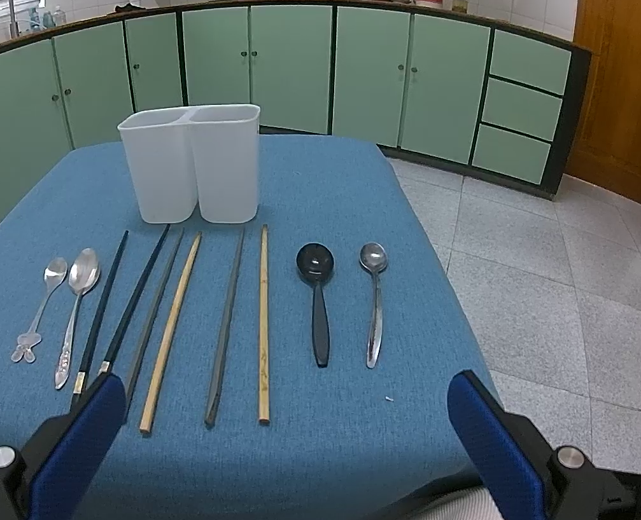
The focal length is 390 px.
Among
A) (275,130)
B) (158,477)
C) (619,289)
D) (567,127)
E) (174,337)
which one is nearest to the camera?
(158,477)

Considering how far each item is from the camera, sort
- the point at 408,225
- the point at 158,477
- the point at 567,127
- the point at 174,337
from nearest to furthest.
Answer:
the point at 158,477, the point at 174,337, the point at 408,225, the point at 567,127

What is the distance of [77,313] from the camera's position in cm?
30.5

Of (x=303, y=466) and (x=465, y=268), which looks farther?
(x=465, y=268)

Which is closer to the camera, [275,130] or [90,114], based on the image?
[90,114]

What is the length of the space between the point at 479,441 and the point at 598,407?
3.518ft

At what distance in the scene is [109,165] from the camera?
1.821 feet

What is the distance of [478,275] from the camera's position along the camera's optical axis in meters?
1.21

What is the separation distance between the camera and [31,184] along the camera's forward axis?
1315mm

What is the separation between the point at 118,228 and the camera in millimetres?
418

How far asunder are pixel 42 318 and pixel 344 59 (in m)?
1.78

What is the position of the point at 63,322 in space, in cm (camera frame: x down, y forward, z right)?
(5.7, 29.7, -23.3)

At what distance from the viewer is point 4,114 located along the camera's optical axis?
3.527 ft

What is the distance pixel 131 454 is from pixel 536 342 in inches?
42.75

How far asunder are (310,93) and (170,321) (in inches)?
71.36

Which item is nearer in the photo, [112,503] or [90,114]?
[112,503]

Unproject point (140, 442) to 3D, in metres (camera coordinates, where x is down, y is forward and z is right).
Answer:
(0.123, 0.223, -0.119)

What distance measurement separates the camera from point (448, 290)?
1.200 ft

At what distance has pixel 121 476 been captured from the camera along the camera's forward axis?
203 mm

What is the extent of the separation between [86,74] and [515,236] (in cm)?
196.9

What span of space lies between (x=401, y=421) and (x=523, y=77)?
5.639 feet

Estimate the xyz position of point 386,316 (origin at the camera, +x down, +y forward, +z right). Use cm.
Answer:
(4.9, 33.3, 5.7)

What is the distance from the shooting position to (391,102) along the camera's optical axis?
1.75 meters
